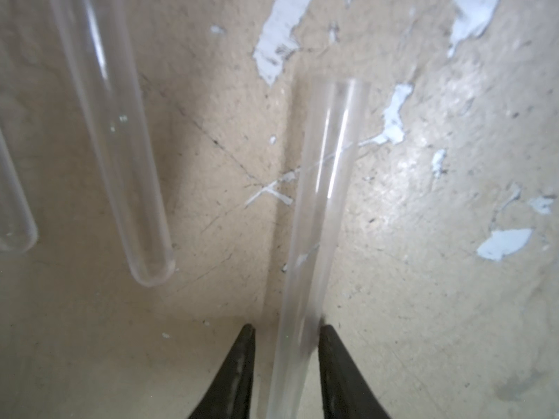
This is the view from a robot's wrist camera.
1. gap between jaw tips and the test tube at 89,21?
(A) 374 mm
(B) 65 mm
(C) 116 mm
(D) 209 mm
(C) 116 mm
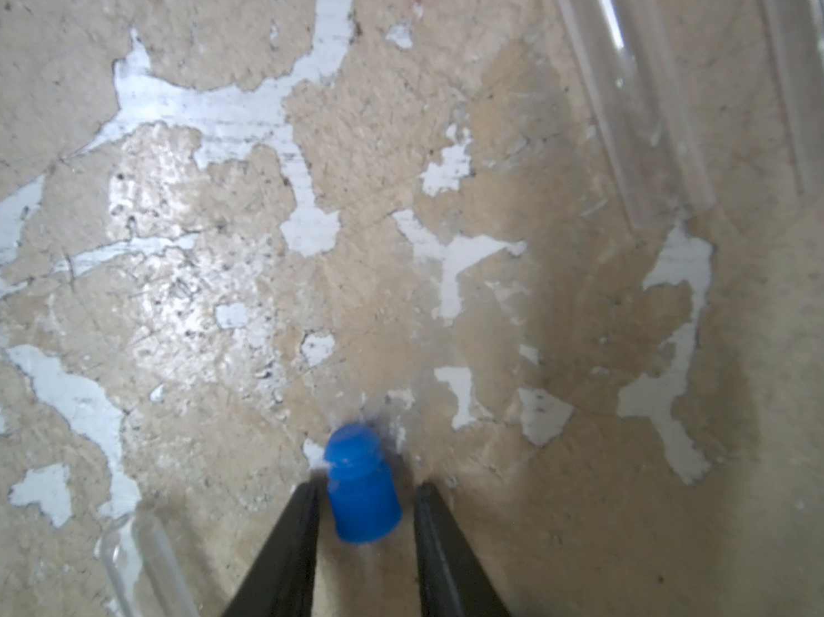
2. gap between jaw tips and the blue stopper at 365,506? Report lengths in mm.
11 mm.
